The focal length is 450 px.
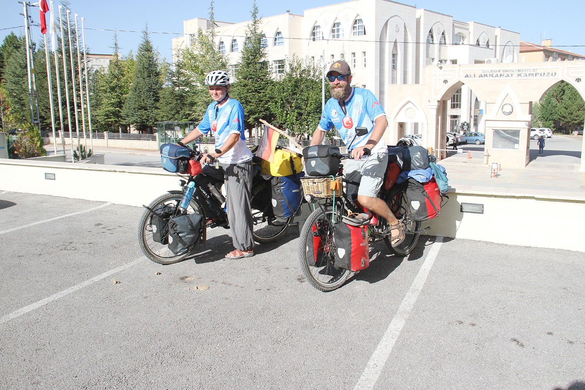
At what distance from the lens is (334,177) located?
4.06m

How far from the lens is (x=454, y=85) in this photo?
28328 mm

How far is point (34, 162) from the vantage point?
9094 millimetres

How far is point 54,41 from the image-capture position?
18.3m

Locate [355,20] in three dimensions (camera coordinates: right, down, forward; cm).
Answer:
(767, -2114, 5491)

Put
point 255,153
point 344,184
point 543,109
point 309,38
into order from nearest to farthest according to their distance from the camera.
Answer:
point 344,184 < point 255,153 < point 309,38 < point 543,109

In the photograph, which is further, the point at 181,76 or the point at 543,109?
the point at 543,109

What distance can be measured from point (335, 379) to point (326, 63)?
54.5 m

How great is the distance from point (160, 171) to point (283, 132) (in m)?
2.84

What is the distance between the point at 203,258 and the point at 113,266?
94cm

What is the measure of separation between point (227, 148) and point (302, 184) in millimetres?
1061

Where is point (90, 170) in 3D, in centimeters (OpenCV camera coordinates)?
(-365, -45, 819)

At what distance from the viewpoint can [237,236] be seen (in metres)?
4.95

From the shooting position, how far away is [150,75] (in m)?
46.2

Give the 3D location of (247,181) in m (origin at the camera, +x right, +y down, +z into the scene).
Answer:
(-0.49, -0.15, 4.97)

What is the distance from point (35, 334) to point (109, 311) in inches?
21.9

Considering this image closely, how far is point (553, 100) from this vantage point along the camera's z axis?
70.3 m

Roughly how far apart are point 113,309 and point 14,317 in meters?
0.76

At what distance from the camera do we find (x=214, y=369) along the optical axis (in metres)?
2.90

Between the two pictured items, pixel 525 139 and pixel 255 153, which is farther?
pixel 525 139

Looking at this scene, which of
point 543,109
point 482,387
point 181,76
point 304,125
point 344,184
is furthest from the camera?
point 543,109

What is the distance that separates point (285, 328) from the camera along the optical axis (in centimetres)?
343

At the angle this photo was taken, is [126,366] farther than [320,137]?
No
